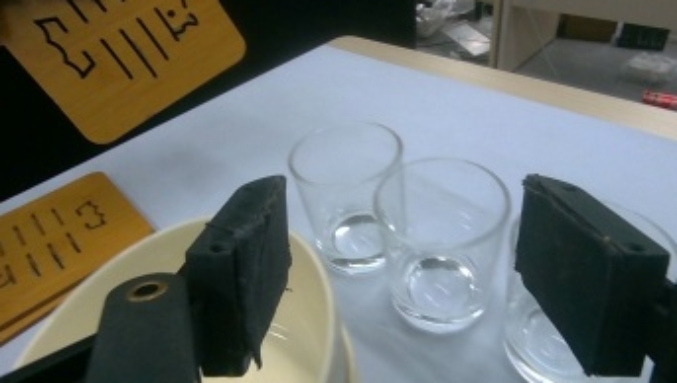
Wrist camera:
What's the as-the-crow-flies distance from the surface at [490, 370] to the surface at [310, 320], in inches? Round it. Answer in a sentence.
I get 5 inches.
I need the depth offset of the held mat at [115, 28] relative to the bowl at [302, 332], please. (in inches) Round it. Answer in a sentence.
That's about 5 inches.
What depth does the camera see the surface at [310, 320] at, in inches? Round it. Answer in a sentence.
It's 8 inches away.
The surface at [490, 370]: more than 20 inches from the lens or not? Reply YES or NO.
NO
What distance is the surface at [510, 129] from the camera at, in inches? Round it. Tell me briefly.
Maybe 16 inches.
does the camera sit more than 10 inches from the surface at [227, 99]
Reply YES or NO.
YES
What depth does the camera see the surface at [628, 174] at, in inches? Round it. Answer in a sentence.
I'd say 13 inches.
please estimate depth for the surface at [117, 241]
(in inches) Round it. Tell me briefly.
14 inches, roughly.
